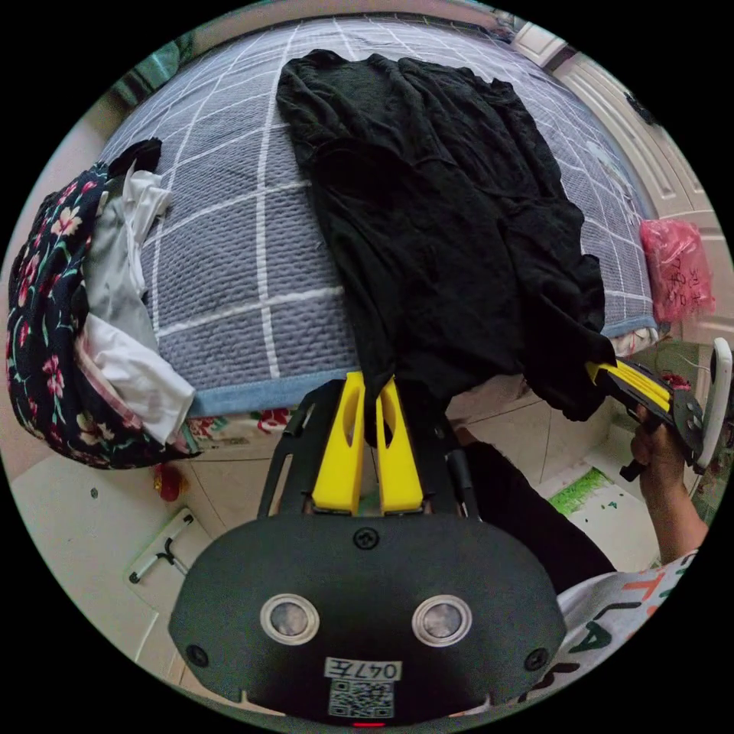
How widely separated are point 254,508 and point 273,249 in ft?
3.615

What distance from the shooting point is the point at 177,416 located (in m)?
0.212

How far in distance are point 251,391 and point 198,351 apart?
9.0cm

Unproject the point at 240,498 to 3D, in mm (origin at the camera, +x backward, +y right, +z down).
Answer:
(-822, -619, 605)

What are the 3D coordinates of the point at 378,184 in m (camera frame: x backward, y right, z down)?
(-0.191, 0.010, -0.216)

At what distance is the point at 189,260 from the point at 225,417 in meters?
0.208

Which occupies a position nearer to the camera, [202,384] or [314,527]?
[314,527]

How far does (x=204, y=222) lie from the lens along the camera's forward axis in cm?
18.8

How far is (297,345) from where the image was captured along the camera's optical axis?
22.2 cm

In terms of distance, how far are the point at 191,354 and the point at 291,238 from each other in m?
0.186

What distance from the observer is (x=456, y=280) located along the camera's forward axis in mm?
211

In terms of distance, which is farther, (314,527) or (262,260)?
(262,260)

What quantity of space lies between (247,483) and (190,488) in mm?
407

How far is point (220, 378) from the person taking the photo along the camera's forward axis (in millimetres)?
221

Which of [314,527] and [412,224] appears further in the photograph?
[412,224]

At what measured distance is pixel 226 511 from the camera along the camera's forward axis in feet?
2.738

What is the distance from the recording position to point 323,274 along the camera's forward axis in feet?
0.717

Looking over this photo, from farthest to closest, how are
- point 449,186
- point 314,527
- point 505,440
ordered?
1. point 505,440
2. point 449,186
3. point 314,527

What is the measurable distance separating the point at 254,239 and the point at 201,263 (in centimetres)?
7.6

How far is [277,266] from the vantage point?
21.1 cm

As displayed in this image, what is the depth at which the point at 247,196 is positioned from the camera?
19.1 cm

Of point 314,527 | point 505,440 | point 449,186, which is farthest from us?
point 505,440

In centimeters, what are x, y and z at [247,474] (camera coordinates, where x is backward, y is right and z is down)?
(-79.7, -53.5, 44.6)
